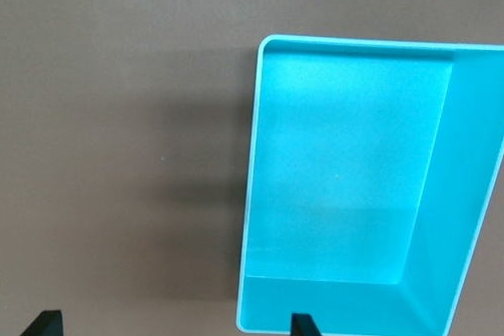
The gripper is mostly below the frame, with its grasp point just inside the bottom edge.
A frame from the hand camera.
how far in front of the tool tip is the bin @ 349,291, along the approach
33.6 centimeters.
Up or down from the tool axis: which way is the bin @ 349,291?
Down.
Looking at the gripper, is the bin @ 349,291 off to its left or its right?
Right.
